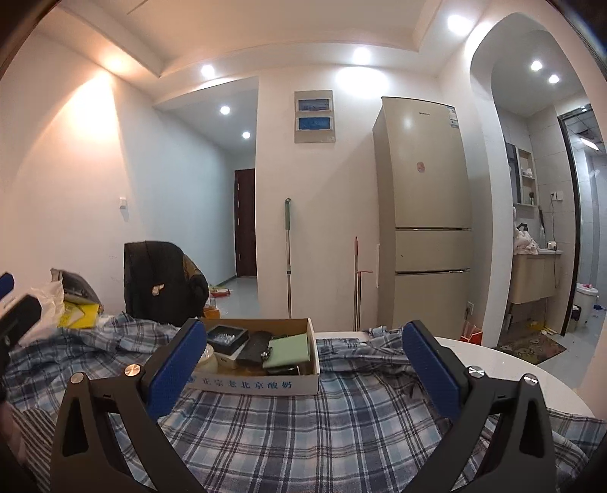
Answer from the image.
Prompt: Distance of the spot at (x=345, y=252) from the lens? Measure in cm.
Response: It's roughly 171.4 cm from the lens.

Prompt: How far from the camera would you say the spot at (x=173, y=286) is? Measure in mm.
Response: 1362 mm, roughly.

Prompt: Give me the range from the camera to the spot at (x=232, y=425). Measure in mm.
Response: About 213 mm from the camera.

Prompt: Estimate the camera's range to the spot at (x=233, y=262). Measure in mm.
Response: 4483 mm or so.

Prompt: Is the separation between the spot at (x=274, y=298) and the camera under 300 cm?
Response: Yes.

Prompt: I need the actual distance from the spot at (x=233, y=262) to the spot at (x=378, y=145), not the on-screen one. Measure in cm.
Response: The distance is about 369.4 cm.

